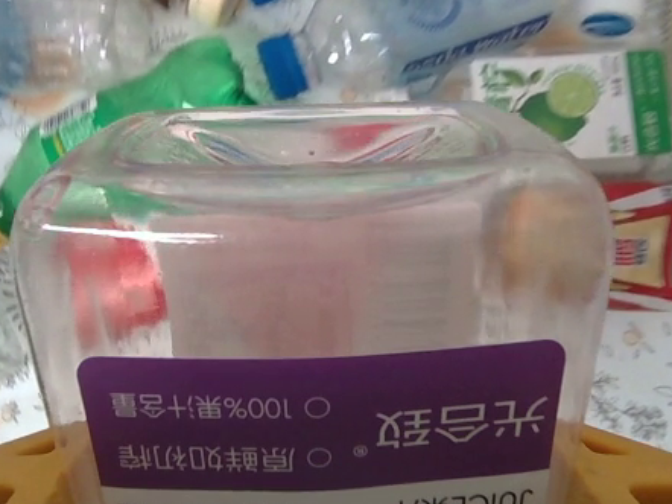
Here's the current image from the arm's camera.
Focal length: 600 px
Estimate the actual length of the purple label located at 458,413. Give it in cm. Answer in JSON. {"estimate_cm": 5.1}
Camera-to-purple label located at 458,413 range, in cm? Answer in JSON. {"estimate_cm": 6.5}
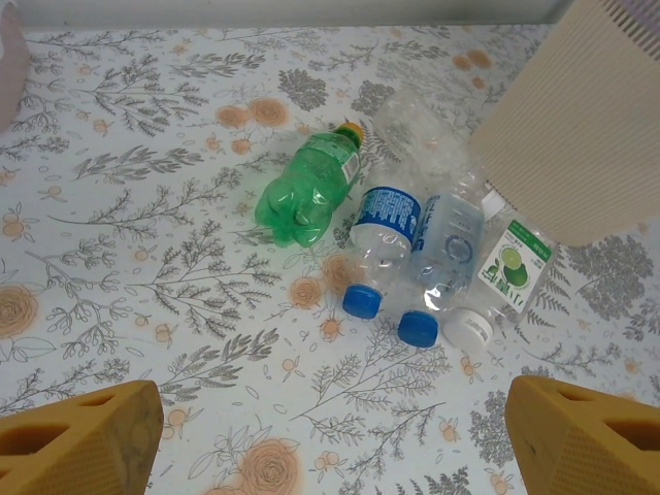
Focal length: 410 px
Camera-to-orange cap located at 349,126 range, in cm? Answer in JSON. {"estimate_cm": 41.6}
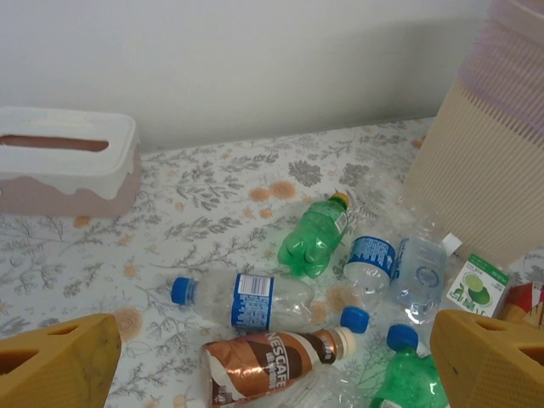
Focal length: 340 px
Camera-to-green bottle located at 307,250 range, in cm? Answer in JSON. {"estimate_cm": 39.1}
